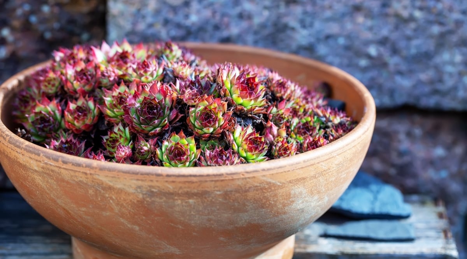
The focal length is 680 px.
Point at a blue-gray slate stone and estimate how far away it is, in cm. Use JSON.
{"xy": [373, 230], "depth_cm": 59.6}
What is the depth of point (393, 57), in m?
0.689
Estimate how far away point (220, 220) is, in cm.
43.2
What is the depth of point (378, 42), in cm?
68.4
